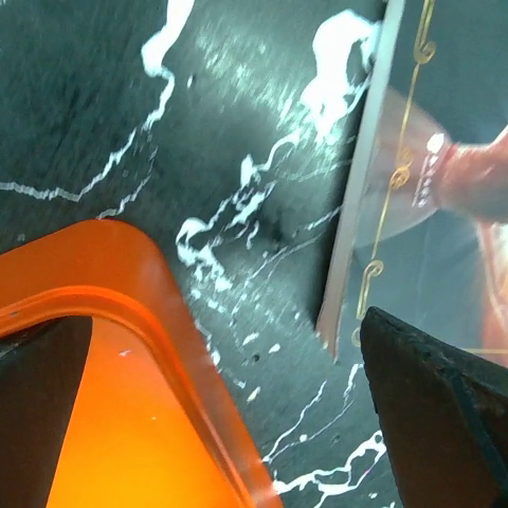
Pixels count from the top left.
1. What's the depth to the orange tray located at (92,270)?
(A) 129 mm
(B) 44 mm
(C) 75 mm
(A) 129 mm
2. The orange tray, left of the hand or right of it?
(A) right
(B) left
(B) left
